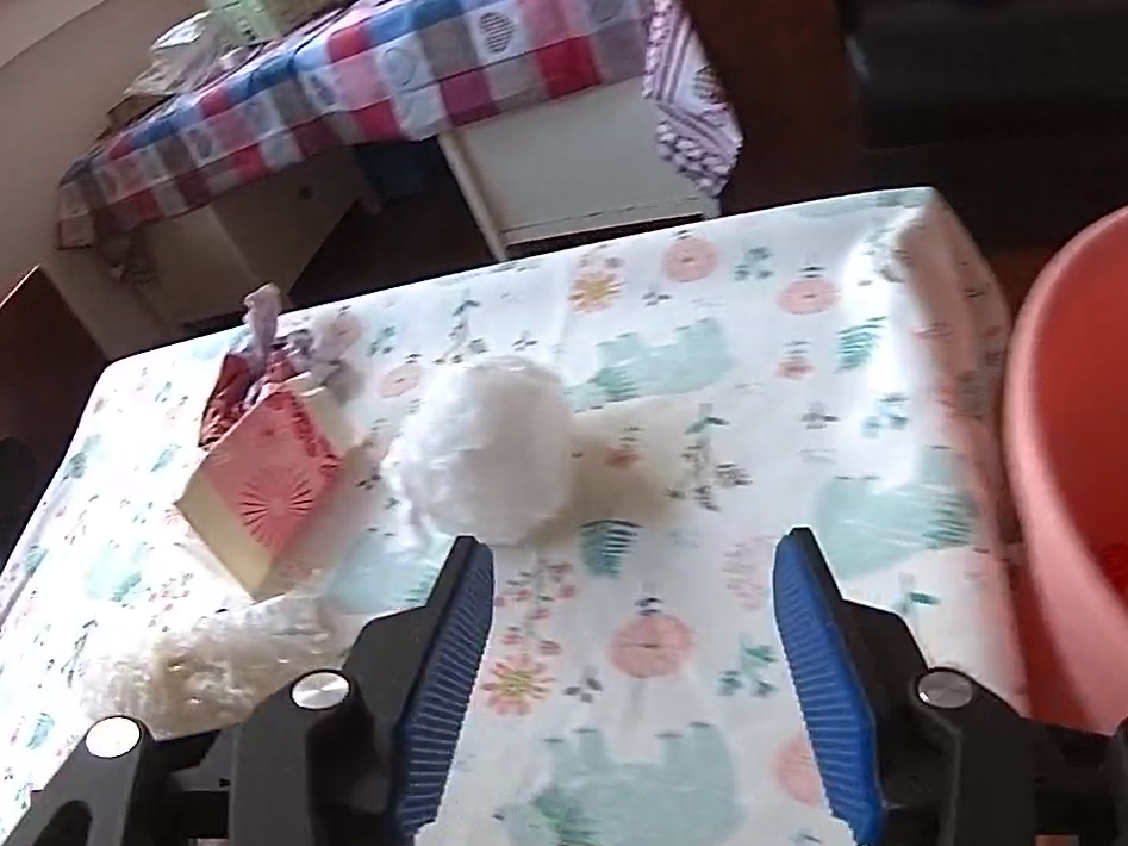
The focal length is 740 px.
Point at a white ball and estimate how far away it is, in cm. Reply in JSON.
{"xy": [485, 458], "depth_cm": 22.4}
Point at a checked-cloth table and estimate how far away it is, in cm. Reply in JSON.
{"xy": [452, 53], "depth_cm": 90.6}
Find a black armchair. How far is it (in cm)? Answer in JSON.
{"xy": [1033, 53], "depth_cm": 72.6}
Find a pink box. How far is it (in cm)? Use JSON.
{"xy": [263, 481], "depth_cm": 26.3}
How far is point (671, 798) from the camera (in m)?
0.164
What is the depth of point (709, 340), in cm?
28.3
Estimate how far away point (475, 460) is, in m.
0.224
